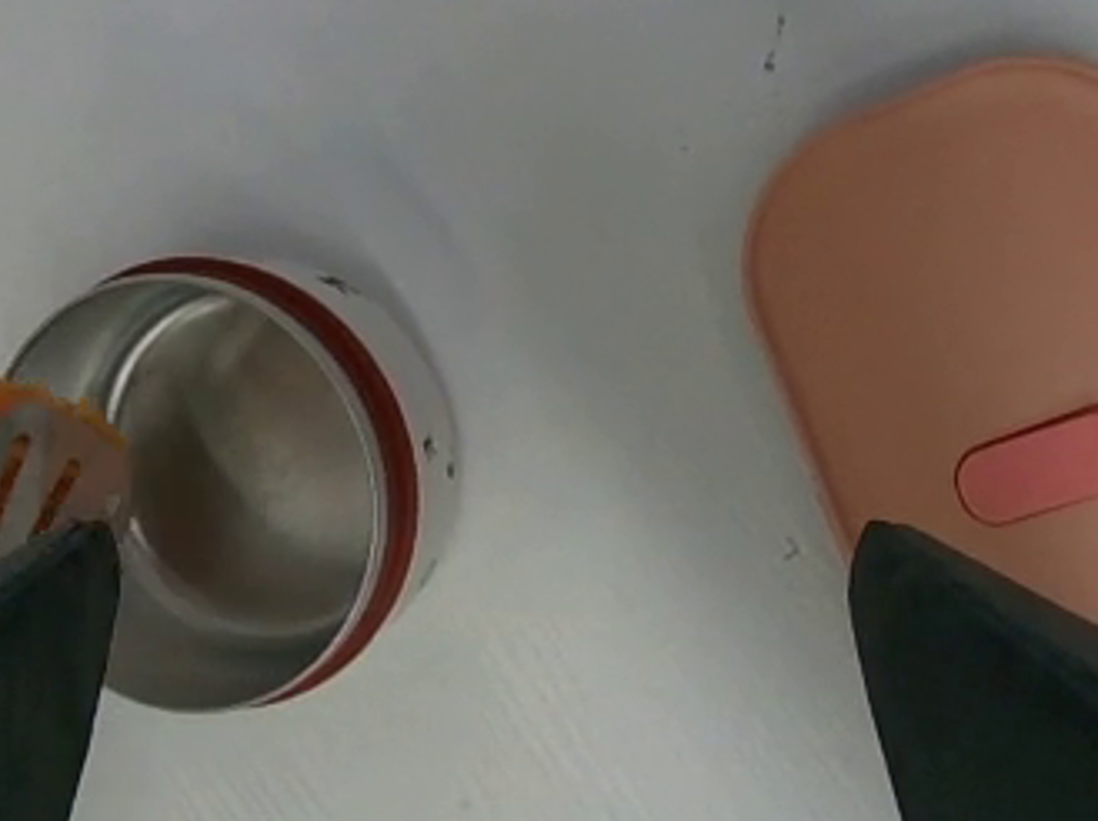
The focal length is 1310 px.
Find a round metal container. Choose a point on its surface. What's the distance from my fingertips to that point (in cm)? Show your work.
Where the fingertips would meet: at (478, 555), depth ~ 14.9 cm
Round metal container: at (275, 405), depth ~ 36.0 cm
Ahead = object depth - fingertip depth = 36.0 - 14.9 = 21.1 cm
Right of the fingertips ~ -5.8 cm
Down from the fingertips ~ -1.4 cm
Total distance = sqrt(ahead**2 + right**2 + down**2) = sqrt(21.1**2 + (-5.8)**2 + (-1.4)**2) = 21.9 cm
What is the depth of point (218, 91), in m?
0.361
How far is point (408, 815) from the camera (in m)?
0.371
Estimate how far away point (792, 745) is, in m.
0.337
